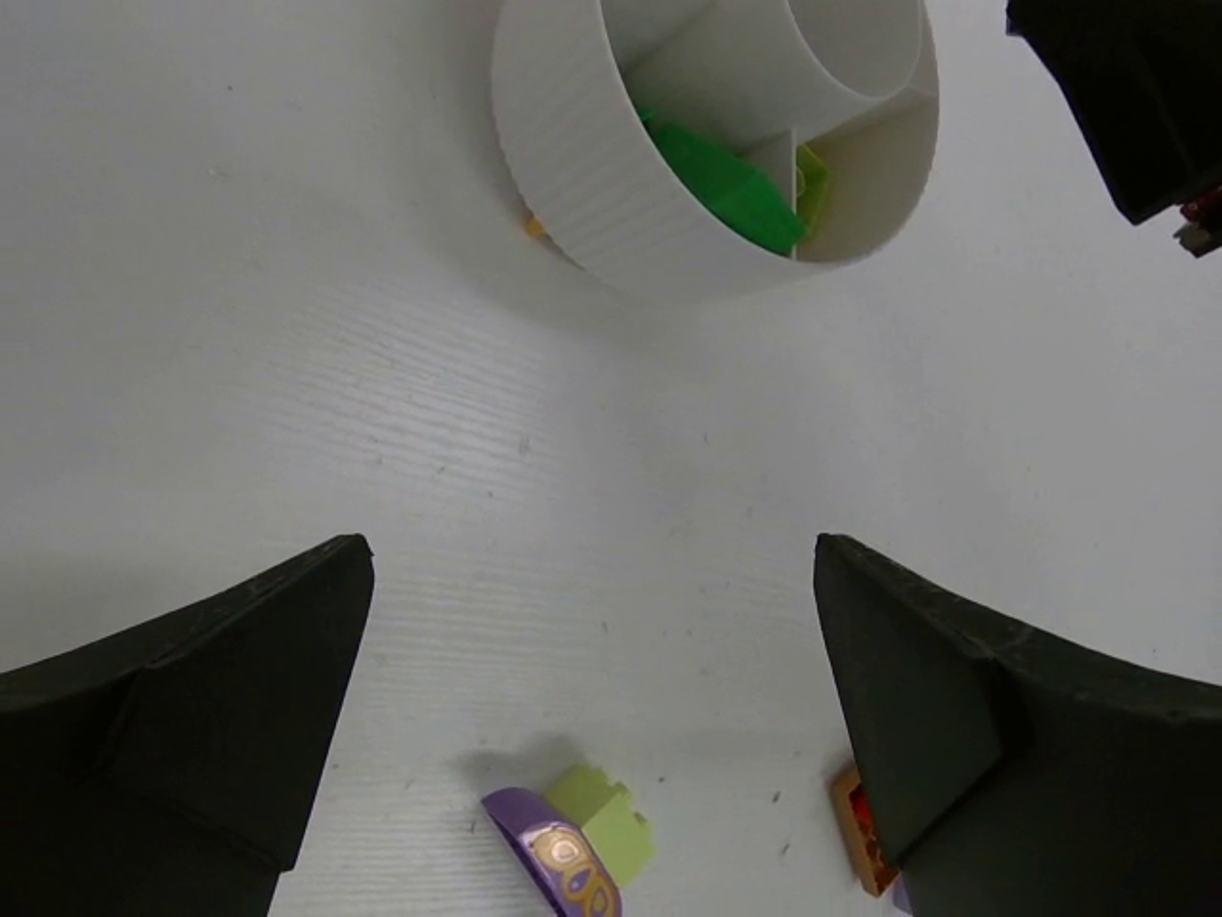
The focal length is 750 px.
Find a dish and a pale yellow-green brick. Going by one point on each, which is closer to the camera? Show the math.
Dish: pixel (573, 172), depth ≈ 23.3 cm
Pale yellow-green brick: pixel (608, 818), depth ≈ 26.7 cm
Depths: 23.3 < 26.7
Closer: dish
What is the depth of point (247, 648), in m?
0.102
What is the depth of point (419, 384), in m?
0.264
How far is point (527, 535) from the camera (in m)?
0.286
